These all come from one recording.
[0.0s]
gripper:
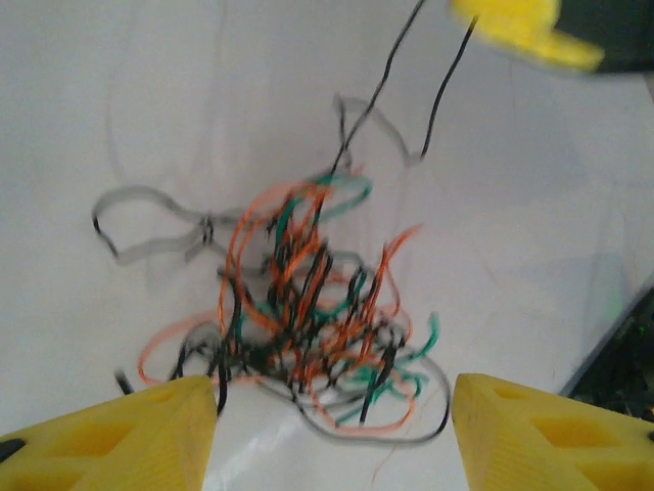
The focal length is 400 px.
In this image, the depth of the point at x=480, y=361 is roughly 29 centimeters.
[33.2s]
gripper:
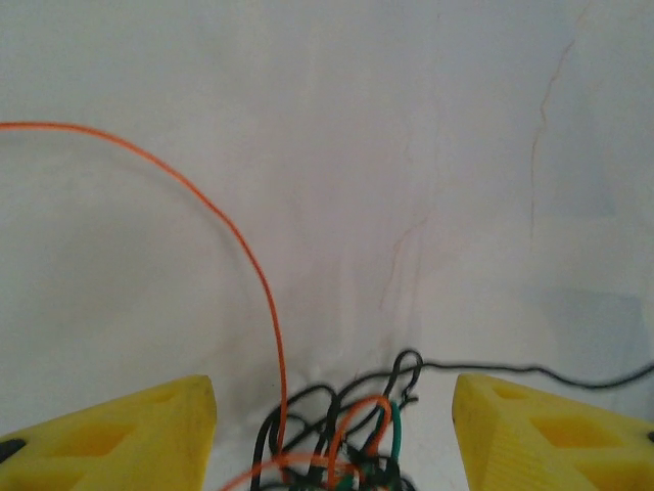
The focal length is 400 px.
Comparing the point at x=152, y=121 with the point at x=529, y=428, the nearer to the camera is the point at x=529, y=428.
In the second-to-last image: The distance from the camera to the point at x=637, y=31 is 13 centimeters.
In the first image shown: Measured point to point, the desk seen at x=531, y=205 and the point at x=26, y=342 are 37 centimeters apart.
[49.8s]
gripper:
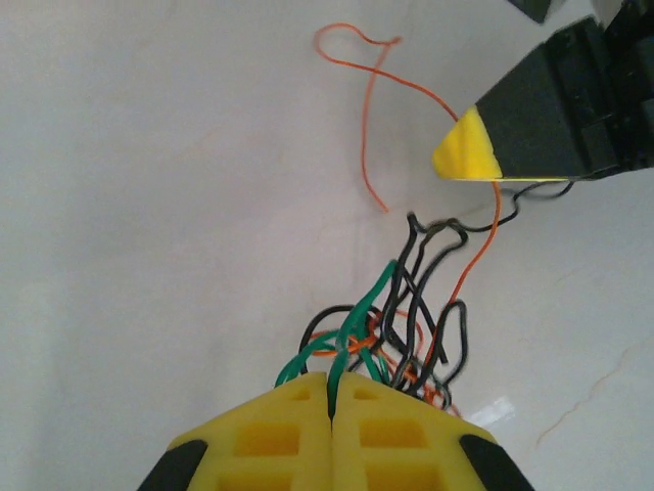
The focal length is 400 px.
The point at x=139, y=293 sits 21 centimeters from the camera.
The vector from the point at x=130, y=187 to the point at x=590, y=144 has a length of 23 centimeters.
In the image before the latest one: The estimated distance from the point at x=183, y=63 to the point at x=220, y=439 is 13 centimeters.
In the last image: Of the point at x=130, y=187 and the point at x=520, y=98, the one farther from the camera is the point at x=130, y=187.
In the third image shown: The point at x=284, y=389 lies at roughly 8 centimeters from the camera.
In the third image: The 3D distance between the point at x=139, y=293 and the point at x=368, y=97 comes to 19 centimeters.
